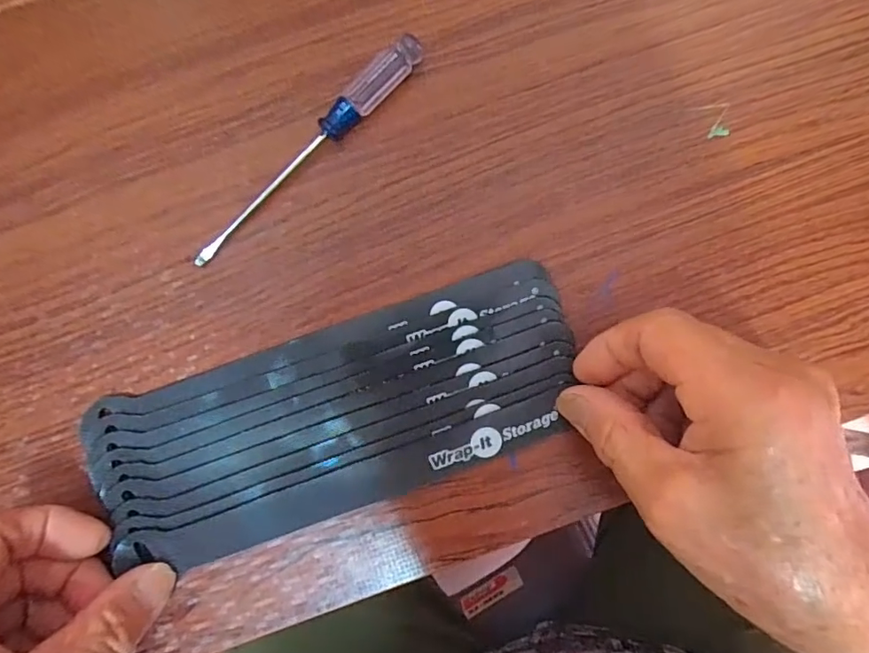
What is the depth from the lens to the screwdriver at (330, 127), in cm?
21.5
